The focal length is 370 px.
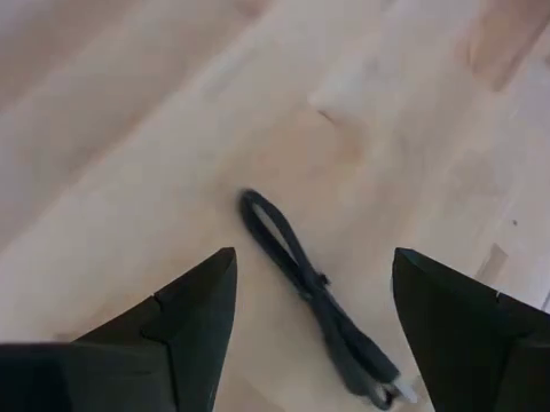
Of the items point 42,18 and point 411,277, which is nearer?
point 411,277

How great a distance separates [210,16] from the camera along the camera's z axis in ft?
0.625

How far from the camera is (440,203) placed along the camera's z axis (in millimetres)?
200

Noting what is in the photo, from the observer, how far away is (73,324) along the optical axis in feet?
0.494

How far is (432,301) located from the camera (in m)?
0.082

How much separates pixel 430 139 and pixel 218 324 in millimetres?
169

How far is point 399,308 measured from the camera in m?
0.100

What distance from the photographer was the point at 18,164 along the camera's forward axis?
158mm

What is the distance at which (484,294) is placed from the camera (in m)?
0.074

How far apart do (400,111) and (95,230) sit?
16.5 cm

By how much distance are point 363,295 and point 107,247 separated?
11.8 centimetres

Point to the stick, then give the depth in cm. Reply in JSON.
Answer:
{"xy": [317, 296], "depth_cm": 16.5}

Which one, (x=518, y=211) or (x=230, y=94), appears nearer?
(x=230, y=94)

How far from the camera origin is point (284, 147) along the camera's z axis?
186mm

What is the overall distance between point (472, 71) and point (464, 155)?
5.6 centimetres

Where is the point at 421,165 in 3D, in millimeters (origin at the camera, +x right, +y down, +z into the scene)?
(80, -22, 202)

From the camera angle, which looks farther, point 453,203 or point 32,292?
point 453,203

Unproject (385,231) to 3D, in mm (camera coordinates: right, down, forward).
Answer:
(56, 13, 189)
